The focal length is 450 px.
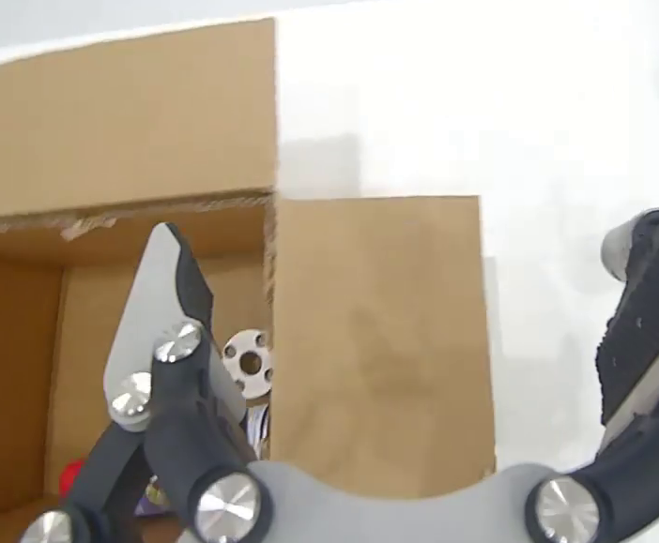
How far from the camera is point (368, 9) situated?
0.45m

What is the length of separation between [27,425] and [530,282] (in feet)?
1.56

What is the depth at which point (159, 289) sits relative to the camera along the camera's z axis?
10.8cm

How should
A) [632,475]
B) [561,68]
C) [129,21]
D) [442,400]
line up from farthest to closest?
[129,21] > [561,68] > [442,400] > [632,475]

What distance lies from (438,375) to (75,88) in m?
0.31

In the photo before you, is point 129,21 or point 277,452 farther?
point 129,21

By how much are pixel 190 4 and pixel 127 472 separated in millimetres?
1583

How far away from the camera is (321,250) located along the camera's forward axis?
267 millimetres

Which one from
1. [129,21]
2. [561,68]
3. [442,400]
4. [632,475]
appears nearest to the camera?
[632,475]

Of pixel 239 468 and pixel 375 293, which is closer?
pixel 239 468

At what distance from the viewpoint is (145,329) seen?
101 mm

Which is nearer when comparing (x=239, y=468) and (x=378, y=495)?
(x=239, y=468)

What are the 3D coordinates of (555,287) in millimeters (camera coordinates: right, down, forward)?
(194, 18, 366)

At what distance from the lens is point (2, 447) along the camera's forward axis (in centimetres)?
45.2

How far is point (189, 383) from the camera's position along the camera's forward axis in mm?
86

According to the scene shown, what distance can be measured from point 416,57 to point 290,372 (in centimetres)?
33.2

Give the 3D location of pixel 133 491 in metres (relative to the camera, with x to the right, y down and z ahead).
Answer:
(-0.034, 0.039, 0.092)

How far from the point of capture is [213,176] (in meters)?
0.29

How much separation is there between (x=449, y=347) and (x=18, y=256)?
39.0 centimetres

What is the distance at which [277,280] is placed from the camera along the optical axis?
272mm

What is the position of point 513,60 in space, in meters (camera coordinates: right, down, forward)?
(0.177, -0.206, 0.393)

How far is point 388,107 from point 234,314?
24.7cm

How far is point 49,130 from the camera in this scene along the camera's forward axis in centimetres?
32.8
